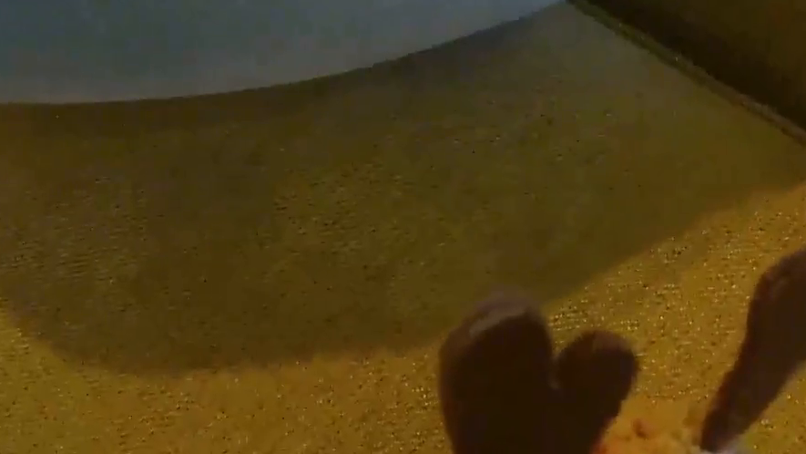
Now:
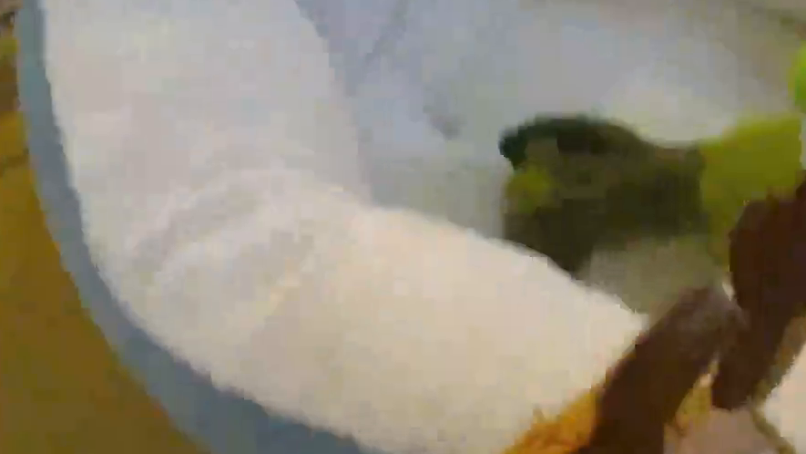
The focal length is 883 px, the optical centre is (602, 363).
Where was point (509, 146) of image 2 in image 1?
out of view
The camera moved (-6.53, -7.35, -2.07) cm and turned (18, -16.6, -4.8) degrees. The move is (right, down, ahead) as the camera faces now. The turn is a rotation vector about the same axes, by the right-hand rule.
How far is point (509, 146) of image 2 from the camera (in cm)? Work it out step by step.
Match in image 1: out of view, so can't triangulate
Depth by eye ≈ 37.2 cm
